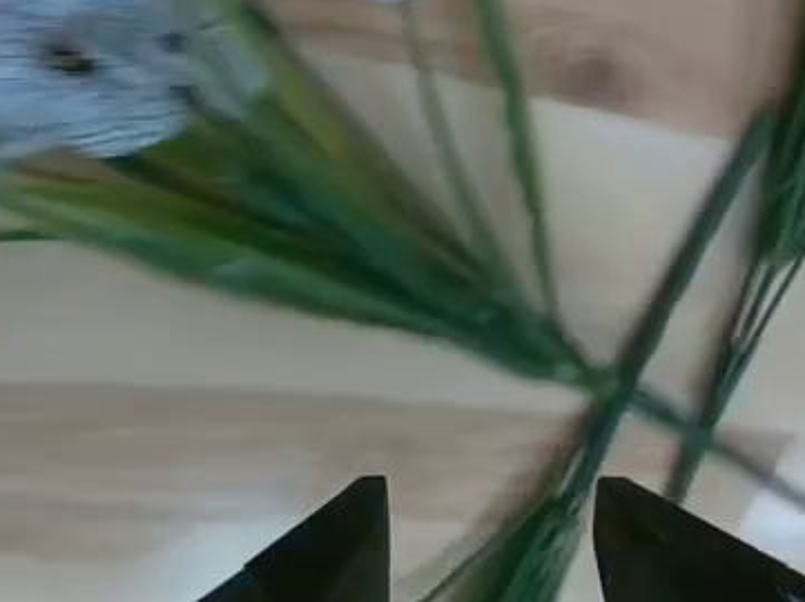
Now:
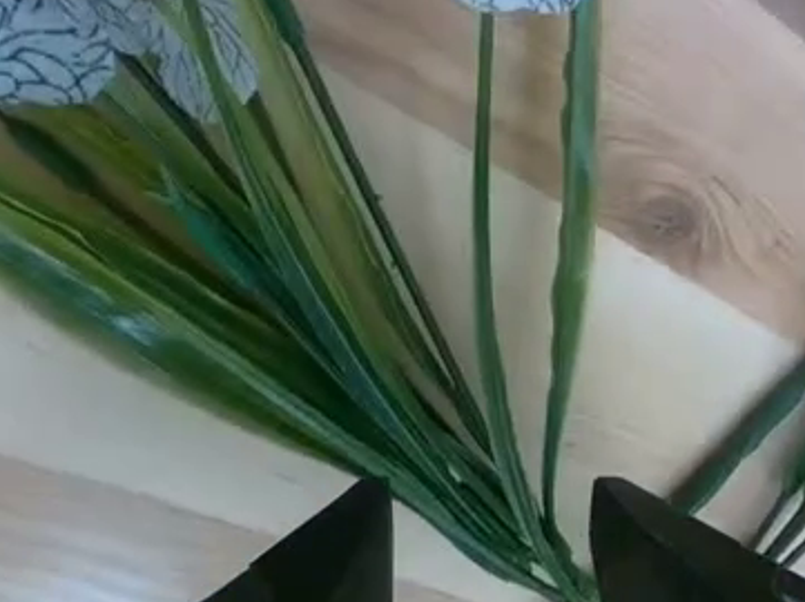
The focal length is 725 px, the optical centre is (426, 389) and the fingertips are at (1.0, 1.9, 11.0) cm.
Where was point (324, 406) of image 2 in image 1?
[367, 289]
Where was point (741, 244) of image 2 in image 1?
[658, 76]
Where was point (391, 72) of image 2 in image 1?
[348, 33]
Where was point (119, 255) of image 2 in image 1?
[208, 225]
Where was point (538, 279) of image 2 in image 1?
[499, 154]
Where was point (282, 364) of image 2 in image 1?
[332, 265]
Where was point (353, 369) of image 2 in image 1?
[384, 254]
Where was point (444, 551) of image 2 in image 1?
[486, 378]
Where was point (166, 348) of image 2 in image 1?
[255, 279]
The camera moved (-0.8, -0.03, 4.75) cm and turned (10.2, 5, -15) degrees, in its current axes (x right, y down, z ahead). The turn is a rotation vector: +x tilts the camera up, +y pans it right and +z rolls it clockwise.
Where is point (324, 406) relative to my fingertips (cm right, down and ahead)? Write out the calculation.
In image 1: (367, 289)
Lens distortion: small
Corrected for the turn = (367, 289) rotated by (-10.2, -5, 15) degrees = (315, 397)
Disparity in x = 315 - 324 = -9 px, too small to triangulate
Depth by eye: about 14.0 cm
Right of the camera = (x - centre x) * depth / focal length = (324 - 426) * 14.0 / 725 = -2.0 cm
Down from the camera = (y - centre y) * depth / focal length = (406 - 389) * 14.0 / 725 = 0.3 cm
Offset = (right, down, depth) - fingertips = (-2.0, 0.3, 14.0) - (1.0, 1.9, 11.0) = (-3.0, -1.6, 3.0) cm
Is that point where the fingertips would close? no
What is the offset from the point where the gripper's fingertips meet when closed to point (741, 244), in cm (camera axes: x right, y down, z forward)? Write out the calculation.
In image 1: (658, 76)
Lens distortion: small
Corrected for the turn = (658, 76) rotated by (-10.2, -5, 15) degrees = (632, 280)
Disparity in x = 632 - 741 = -109 px
Pixels from centre = 632 - 426 = 206 px
Depth = (focal length * move right - pixels from centre * move ahead) / disparity = (725 * (-0.8) - 206 * 4.75) / (-109) = (-580 - 978.5) / (-109) = -1558.5 / (-109) = 14.3 cm
Right of the camera = (x - centre x) * depth / focal length = (741 - 426) * 14.3 / 725 = 6.2 cm
Down from the camera = (y - centre y) * depth / focal length = (244 - 389) * 14.3 / 725 = -2.9 cm
Offset = (right, down, depth) - fingertips = (6.2, -2.9, 14.3) - (1.0, 1.9, 11.0) = (5.2, -4.8, 3.3) cm
Is that point where the fingertips would close? no
